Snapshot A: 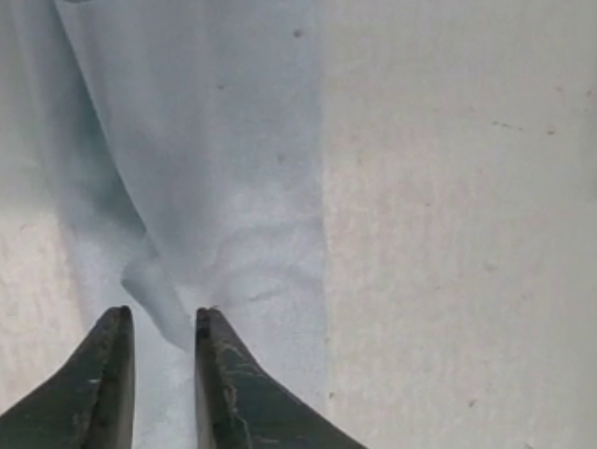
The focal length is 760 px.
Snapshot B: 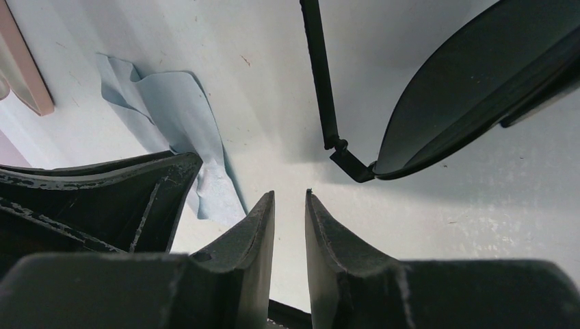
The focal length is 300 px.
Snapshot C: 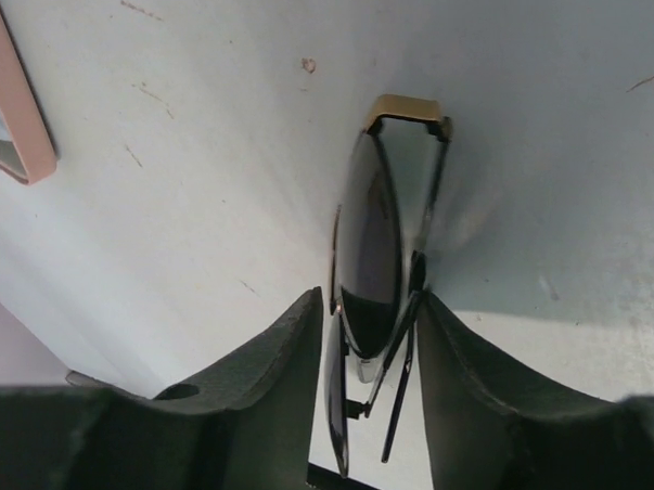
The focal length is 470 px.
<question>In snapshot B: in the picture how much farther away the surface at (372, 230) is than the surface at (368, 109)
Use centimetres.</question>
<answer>It's 3.7 cm deeper.</answer>
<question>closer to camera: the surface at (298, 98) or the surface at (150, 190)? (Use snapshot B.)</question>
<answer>That would be the surface at (298, 98).</answer>
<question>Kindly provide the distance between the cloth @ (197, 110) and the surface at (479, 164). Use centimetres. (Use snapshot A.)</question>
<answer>7.0 cm or so.</answer>
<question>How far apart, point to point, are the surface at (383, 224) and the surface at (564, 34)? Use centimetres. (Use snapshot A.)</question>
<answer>Roughly 5.7 cm.</answer>
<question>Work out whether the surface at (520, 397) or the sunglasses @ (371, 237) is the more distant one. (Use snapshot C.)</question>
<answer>The more distant is the sunglasses @ (371, 237).</answer>
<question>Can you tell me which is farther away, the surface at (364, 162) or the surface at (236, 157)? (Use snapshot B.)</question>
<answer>My answer is the surface at (236, 157).</answer>
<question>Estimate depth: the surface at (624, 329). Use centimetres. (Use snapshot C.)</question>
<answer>Close to 11.1 cm.</answer>
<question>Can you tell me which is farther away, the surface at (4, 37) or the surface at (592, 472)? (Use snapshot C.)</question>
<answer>The surface at (4, 37) is the more distant one.</answer>
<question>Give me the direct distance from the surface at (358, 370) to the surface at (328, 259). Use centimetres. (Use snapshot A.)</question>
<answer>I'd say 3.6 cm.</answer>
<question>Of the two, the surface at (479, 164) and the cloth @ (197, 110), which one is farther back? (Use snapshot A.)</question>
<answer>The surface at (479, 164).</answer>
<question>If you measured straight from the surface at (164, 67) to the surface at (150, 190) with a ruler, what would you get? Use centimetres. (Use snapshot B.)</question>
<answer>Somewhere around 7.6 cm.</answer>
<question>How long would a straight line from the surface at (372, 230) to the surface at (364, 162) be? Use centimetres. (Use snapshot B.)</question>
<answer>That's roughly 4.4 cm.</answer>
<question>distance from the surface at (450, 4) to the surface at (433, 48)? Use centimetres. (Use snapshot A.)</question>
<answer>I get 1.0 cm.</answer>
